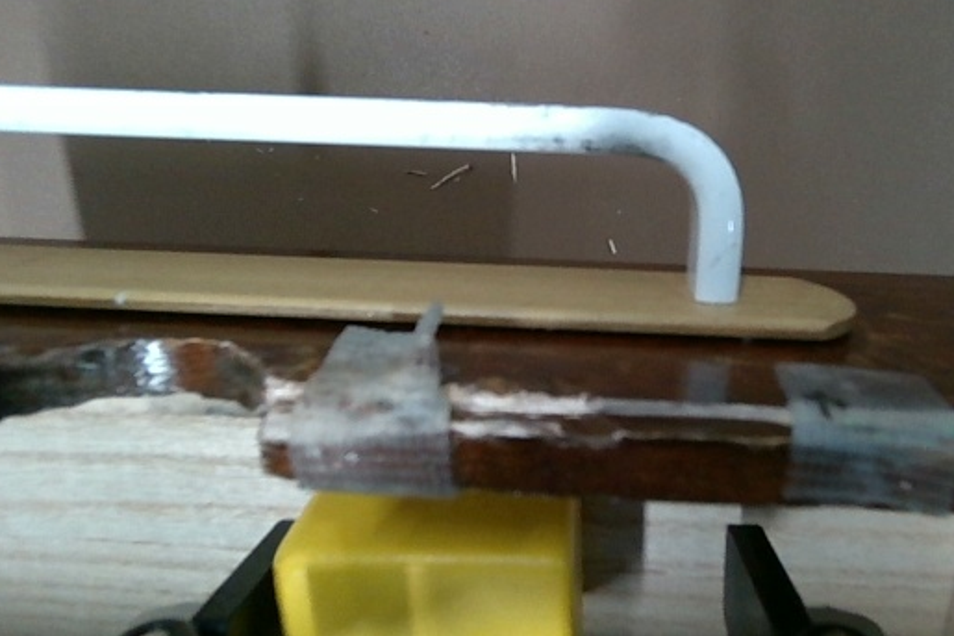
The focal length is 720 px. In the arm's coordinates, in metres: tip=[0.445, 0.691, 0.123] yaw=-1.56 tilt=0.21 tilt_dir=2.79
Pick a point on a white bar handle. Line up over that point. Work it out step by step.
White bar handle: at (8, 108)
Spot straight below the gripper: (527, 544)
Error right in the picture ≈ -0.076 m
Error up in the picture ≈ 0.100 m
Picture right, in the arm's axes = (cos(yaw), sin(yaw)) = (cos(-1.56), sin(-1.56)) = (0.011, -1.000)
Picture up, in the arm's axes = (-sin(yaw), cos(yaw)) = (1.000, 0.011)
Move = error right * picture right + error up * picture up = -0.076 * (0.011, -1.000) + 0.100 * (1.000, 0.011) = (0.099, 0.077) m
New position = tip + move = (0.445, 0.691) + (0.099, 0.077) = (0.544, 0.768) m
Distance to move = sqrt(0.099^2 + 0.077^2) = 0.125 m
Already lined up (within 0.02 m)? 0.125 >= 0.02, so no
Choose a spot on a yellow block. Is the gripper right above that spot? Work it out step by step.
Yellow block: at (428, 609)
Spot straight below the gripper: (527, 544)
Error right in the picture ≈ -0.011 m
Error up in the picture ≈ 0.019 m, after correcting for the viewing angle (in raw pixels, the point is below the landing spot)
Picture right, in the arm's axes = (cos(yaw), sin(yaw)) = (cos(-1.56), sin(-1.56)) = (0.011, -1.000)
Picture up, in the arm's axes = (-sin(yaw), cos(yaw)) = (1.000, 0.011)
Move = error right * picture right + error up * picture up = -0.011 * (0.011, -1.000) + 0.019 * (1.000, 0.011) = (0.019, 0.011) m
New position = tip + move = (0.445, 0.691) + (0.019, 0.011) = (0.464, 0.702) m
Distance to move = sqrt(0.019^2 + 0.011^2) = 0.022 m
Lined up (within 0.02 m)? 0.022 >= 0.02, so no
